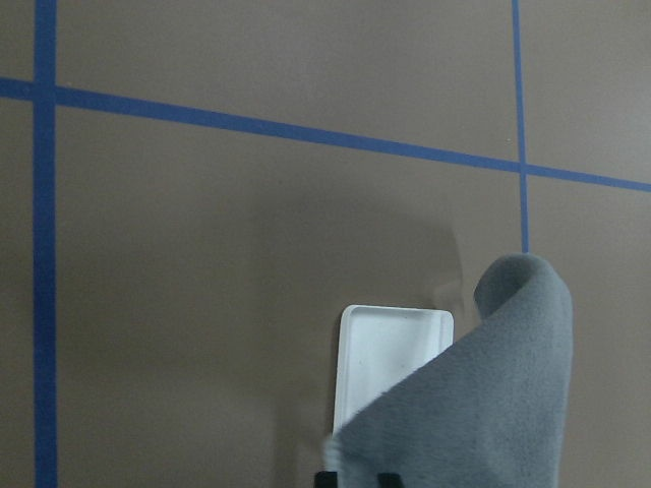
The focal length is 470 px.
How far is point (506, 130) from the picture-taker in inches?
17.72

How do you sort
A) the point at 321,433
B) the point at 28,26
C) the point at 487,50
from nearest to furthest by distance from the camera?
the point at 28,26 < the point at 321,433 < the point at 487,50

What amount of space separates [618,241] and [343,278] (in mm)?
395

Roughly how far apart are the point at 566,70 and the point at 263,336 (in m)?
0.437

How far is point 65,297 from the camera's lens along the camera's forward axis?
0.815 ft

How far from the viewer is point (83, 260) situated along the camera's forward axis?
25.4 cm

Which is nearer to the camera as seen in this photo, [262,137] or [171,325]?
[171,325]

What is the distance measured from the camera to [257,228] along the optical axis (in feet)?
1.013

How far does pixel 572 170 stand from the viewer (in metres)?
0.508

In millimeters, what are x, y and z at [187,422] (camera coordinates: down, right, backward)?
(104, -82, -280)

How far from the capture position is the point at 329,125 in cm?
34.2

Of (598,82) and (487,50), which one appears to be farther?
(598,82)

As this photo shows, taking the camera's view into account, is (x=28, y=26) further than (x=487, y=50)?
No

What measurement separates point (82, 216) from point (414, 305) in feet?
0.806

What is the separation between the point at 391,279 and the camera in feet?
1.206

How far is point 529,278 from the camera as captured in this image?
0.296m

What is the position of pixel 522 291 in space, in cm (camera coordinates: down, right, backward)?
(2.6, 11.6, -27.9)

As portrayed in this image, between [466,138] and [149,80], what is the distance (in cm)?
26.9

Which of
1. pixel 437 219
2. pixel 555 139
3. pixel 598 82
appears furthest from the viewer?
pixel 598 82

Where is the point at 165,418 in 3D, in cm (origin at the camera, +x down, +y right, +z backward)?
(9.9, -9.3, -27.3)

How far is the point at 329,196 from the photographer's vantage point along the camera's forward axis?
0.340m

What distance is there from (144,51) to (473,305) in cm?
32.1

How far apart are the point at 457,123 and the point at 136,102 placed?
266 mm
